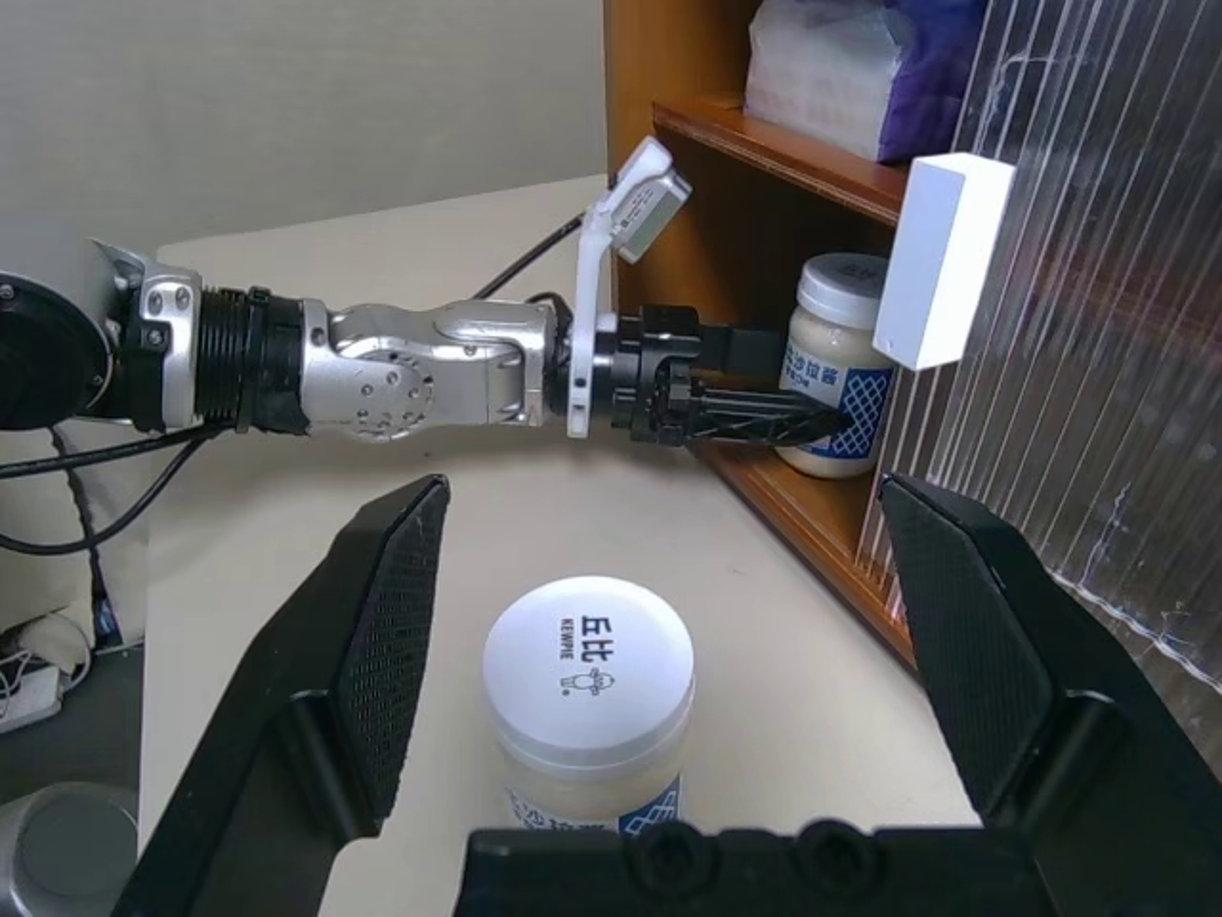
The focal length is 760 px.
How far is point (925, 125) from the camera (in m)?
0.276
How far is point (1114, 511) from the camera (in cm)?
19.8
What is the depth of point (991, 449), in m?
0.226
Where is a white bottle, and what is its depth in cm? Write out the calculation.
Position in the image: (833, 363)
Endpoints: (832, 477), (843, 252)
Apparent span = sqrt((843 - 832)^2 + (477 - 252)^2) = 225 px
Real span: about 9.8 cm
Depth = focal length * real span / apparent span = 760 * 9.8 / 225 = 33.1 cm
